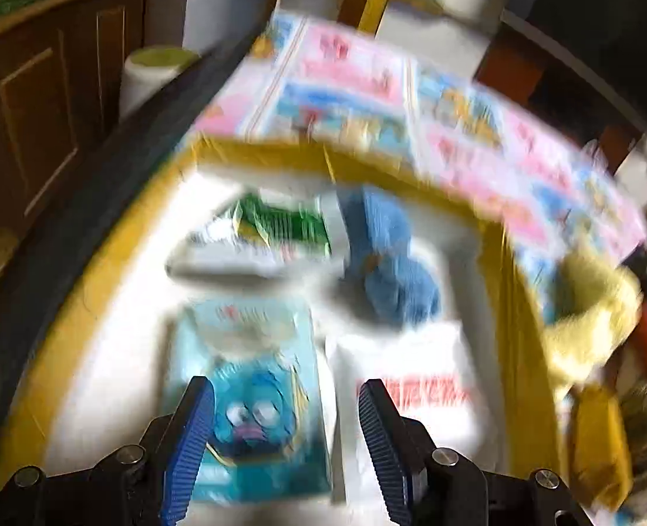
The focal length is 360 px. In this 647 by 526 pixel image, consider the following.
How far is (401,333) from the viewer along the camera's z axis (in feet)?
0.570

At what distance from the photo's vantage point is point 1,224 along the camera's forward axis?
0.688 meters

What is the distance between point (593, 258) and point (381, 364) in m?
0.217

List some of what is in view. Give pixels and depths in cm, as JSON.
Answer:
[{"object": "green-and-white packet", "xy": [254, 234], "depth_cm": 16.4}, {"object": "yellow fluffy cloth", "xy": [589, 317], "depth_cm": 19.0}, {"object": "blue cloth", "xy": [388, 264], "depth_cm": 15.9}]

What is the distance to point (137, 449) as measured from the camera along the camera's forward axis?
6.8cm

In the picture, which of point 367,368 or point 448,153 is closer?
point 367,368

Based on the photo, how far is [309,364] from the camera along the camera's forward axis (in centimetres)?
13.1

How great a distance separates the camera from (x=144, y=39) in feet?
3.243

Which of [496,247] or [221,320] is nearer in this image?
[221,320]

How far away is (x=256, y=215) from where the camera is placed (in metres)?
0.171

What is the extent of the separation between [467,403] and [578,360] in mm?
89

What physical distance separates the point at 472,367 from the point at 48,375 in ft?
0.634

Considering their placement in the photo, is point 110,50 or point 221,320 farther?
point 110,50

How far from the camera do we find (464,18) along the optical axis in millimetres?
1172

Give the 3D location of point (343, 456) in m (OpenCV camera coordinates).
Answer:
(0.009, 0.076, 0.129)

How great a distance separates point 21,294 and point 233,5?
1546mm

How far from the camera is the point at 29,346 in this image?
110mm

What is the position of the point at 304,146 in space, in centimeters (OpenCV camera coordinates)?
(-0.9, -6.1, 18.2)
